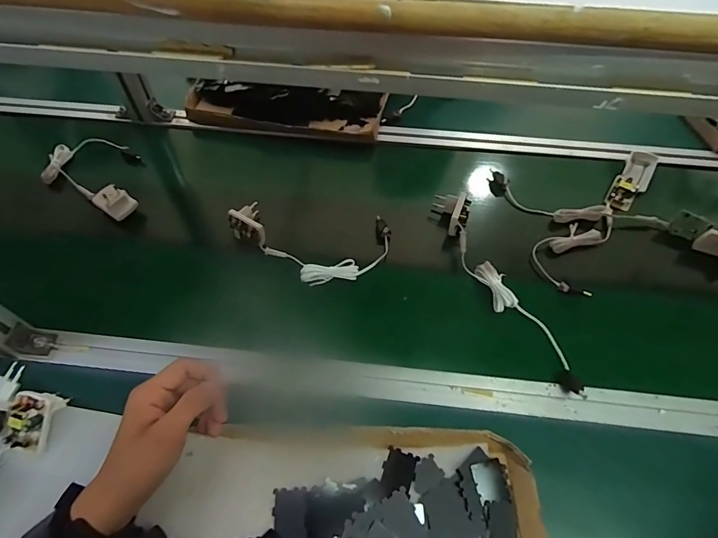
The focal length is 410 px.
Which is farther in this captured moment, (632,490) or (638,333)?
(638,333)

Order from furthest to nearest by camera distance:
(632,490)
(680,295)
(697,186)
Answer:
(697,186), (680,295), (632,490)

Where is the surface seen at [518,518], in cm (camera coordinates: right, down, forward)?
(15.6, 24.6, 40.4)

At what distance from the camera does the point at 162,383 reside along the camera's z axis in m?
0.361

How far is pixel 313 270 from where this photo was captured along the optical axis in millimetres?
542

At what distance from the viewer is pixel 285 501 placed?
402 millimetres

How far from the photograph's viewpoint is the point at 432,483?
410 mm

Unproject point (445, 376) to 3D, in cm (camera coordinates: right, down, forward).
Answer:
(10.2, 12.8, 48.7)

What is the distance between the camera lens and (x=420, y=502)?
0.402 metres

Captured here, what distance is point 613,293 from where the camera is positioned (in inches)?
25.38

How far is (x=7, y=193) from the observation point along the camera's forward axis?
83.4 cm

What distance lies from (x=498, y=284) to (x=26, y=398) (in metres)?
0.552

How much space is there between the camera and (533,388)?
0.479 metres

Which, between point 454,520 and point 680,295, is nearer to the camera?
point 454,520

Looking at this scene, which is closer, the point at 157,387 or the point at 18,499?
the point at 157,387

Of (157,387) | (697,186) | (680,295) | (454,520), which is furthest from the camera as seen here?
(697,186)

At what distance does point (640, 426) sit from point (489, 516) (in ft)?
0.642

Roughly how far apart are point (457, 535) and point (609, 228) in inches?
18.80

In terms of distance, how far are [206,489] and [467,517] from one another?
0.256 m

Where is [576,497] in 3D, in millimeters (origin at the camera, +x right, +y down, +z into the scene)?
(242, 255, 460)

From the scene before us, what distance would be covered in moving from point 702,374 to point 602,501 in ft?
0.768

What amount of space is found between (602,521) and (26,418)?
0.607 meters

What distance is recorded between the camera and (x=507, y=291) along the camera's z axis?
528 millimetres
